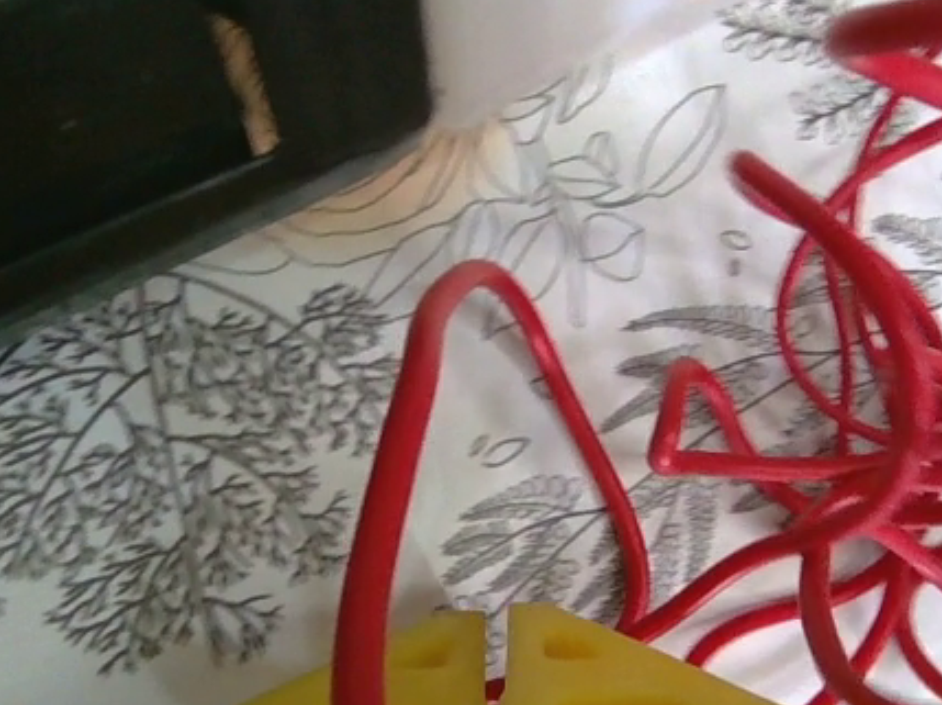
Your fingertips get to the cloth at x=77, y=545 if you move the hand 4.4 centimeters left, 1.3 centimeters up and 0.2 centimeters forward.
